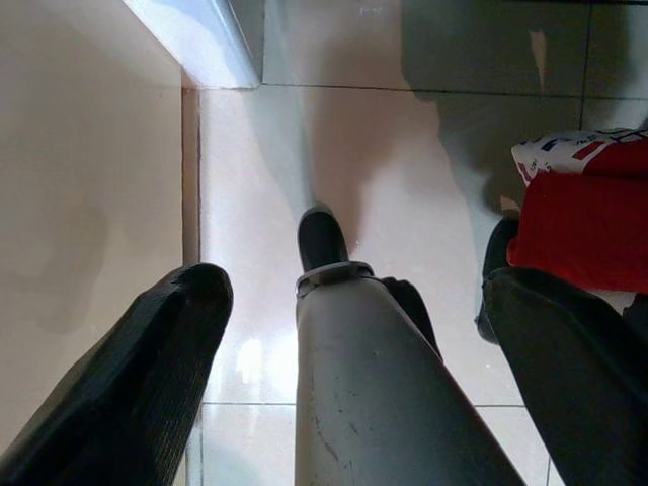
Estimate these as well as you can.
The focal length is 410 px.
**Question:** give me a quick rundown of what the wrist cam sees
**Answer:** The camera looks down at a pale, glossy tiled floor between two black gripper fingers, with a grey tapered body with a black tip in the middle. There's a red item at the right with a white printed piece beside it, and a plain light surface along the left. Shadows fall across the upper part of the floor.

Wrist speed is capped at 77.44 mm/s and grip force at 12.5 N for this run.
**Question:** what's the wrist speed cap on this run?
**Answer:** The wrist speed cap is 77.44 mm/s.

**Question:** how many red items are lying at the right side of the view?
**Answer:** There is one red item there, with a white printed piece next to it.

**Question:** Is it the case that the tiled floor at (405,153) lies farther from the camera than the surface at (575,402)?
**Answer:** Yes.

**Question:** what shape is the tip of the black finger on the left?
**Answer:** Rounded, blunt end

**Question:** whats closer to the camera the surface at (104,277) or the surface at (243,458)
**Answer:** surface at (104,277)

